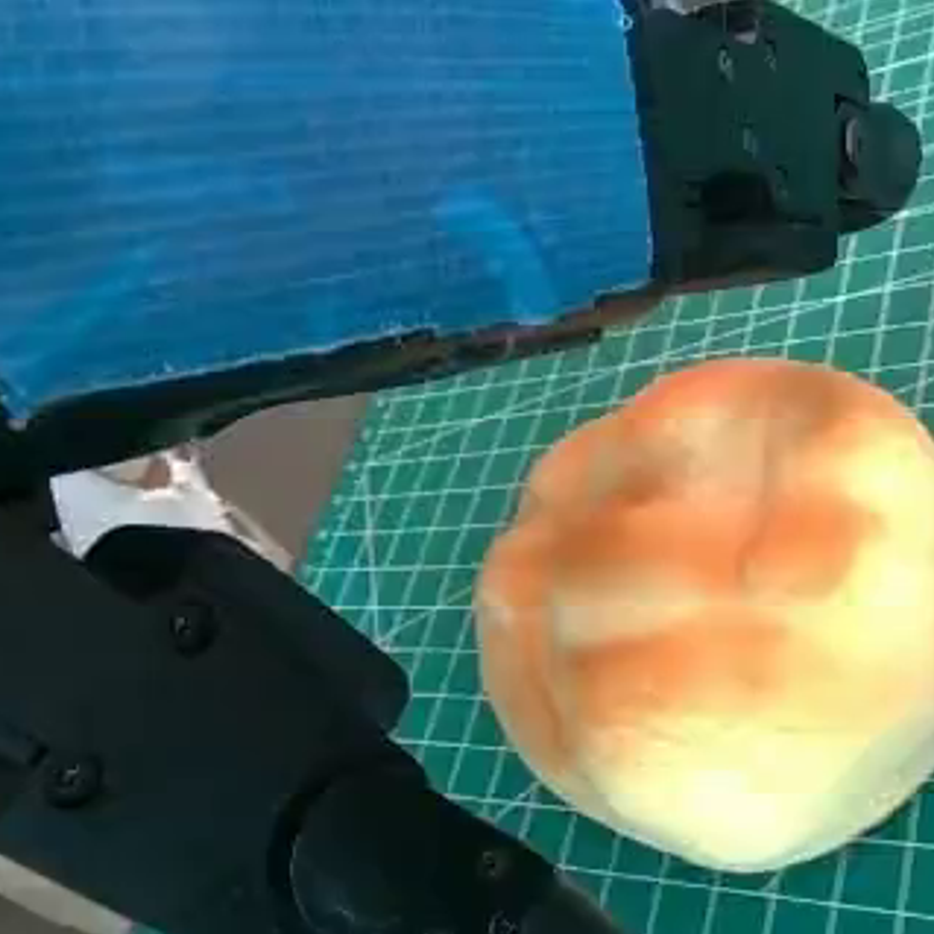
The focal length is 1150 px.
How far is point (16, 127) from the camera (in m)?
0.054
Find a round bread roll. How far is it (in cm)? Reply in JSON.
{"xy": [736, 592], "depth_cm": 14.5}
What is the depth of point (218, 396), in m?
0.063
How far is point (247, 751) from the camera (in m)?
0.086
